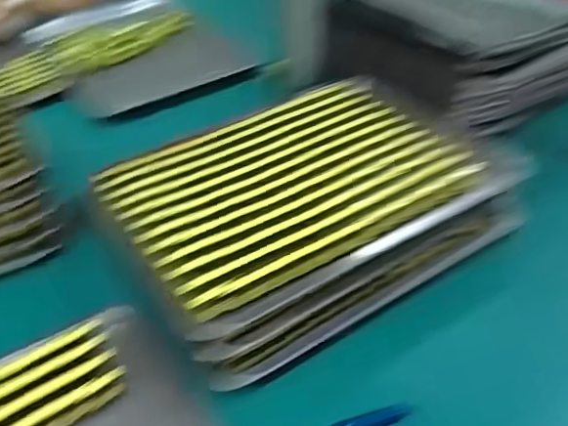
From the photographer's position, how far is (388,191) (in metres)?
0.545

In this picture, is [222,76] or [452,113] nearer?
[452,113]

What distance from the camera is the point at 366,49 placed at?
2.361 feet

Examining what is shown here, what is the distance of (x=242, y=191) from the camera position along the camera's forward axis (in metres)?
0.556

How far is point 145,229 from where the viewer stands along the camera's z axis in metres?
0.515

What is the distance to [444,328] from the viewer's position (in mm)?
648

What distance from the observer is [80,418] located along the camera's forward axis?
1.449 feet

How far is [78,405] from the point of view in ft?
1.464

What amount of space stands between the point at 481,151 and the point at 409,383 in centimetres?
29.3

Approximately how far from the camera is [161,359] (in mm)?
470

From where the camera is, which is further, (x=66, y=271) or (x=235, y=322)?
(x=66, y=271)

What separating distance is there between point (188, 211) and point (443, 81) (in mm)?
347

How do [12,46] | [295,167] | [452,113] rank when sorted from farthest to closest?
[12,46] > [452,113] > [295,167]

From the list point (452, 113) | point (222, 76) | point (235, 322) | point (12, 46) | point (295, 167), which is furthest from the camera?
point (12, 46)

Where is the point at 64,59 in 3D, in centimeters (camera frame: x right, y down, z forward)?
(-35.5, -24.8, 90.1)

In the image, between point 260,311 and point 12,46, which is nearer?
point 260,311

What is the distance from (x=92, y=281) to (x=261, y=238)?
230mm

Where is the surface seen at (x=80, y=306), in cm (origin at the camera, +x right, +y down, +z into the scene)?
(-22.2, 10.2, 61.1)

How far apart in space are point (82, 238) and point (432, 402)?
1.457 feet

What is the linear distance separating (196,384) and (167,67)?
0.581 meters

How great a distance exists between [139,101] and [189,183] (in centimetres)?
35.2

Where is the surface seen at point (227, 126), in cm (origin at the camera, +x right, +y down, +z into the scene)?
(-6.7, -10.3, 66.3)

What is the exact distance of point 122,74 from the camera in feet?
2.920
